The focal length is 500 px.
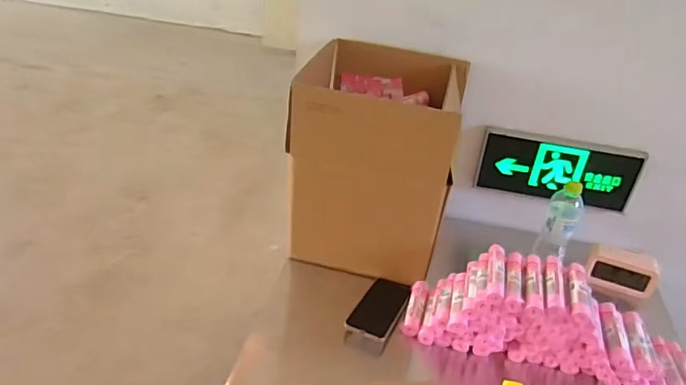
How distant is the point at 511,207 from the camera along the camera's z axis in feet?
4.014

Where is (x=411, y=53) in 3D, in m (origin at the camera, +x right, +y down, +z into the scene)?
(0.145, -0.294, 1.053)

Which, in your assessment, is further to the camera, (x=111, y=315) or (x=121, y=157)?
(x=121, y=157)

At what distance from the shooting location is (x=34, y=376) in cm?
140.3

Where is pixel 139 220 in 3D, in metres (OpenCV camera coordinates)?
(-0.789, 0.109, 2.005)

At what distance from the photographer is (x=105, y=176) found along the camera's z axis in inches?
89.70

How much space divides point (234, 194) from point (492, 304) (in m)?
1.384

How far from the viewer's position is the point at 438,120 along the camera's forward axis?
0.838 m

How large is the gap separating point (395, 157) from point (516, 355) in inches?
16.56

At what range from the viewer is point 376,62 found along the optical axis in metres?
1.092

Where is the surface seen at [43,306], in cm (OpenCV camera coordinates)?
(-92.4, 35.5, 160.9)

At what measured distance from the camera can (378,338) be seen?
2.968 ft

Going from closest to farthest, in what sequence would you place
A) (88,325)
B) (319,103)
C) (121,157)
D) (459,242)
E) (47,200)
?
(319,103) < (459,242) < (88,325) < (47,200) < (121,157)

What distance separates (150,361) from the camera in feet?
4.646

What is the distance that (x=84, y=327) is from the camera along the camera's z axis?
5.061 ft

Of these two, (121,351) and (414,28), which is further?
(121,351)

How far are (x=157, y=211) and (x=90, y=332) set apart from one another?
0.612 meters

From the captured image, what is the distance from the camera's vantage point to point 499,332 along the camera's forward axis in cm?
85.1

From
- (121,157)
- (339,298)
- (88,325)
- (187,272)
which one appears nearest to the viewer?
(339,298)

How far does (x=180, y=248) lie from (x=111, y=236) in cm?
32.7

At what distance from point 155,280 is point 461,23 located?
1273mm

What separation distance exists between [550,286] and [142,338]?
3.890 feet
